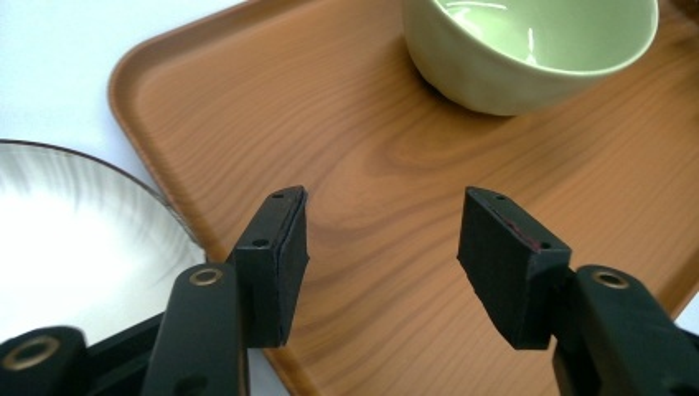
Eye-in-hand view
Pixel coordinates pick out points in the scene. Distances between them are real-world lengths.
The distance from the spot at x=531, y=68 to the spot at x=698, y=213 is 6.4 in.
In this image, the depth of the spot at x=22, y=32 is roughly 7.3 in.
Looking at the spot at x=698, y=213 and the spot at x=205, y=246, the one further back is the spot at x=698, y=213.
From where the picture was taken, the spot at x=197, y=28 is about 7.5 in away.
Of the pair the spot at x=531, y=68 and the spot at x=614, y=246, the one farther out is the spot at x=614, y=246.
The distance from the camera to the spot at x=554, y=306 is 2.9 in.
